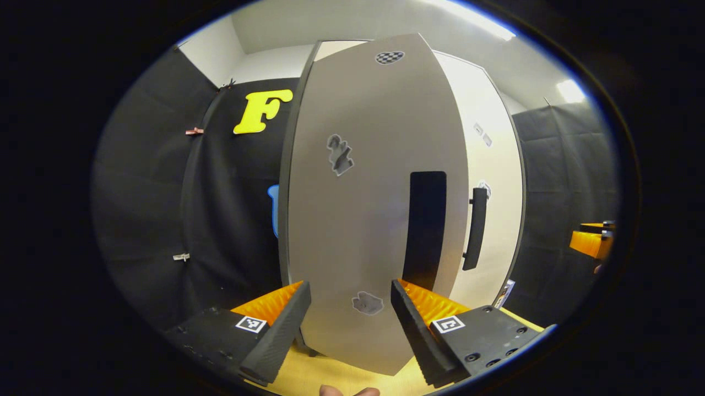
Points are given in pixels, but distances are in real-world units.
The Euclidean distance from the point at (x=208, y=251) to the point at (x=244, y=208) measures thirty-five centimetres.
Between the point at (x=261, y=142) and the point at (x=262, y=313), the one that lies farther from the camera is the point at (x=261, y=142).
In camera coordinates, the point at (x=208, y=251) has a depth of sixty-four centimetres.
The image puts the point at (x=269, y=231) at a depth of seventy-five centimetres.
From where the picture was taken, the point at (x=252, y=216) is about seventy-three centimetres away.
